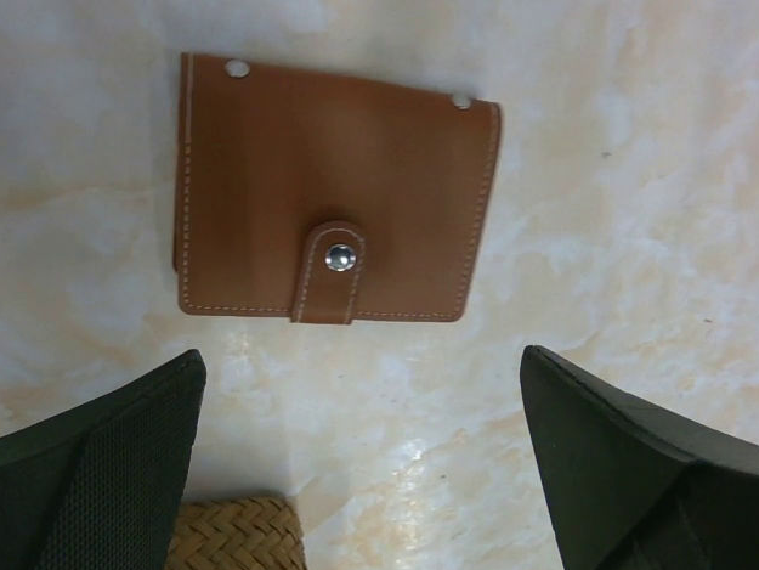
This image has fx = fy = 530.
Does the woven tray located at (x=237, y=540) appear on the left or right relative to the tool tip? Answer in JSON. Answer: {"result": "left"}
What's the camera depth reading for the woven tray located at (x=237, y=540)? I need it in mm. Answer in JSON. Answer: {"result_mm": 197}
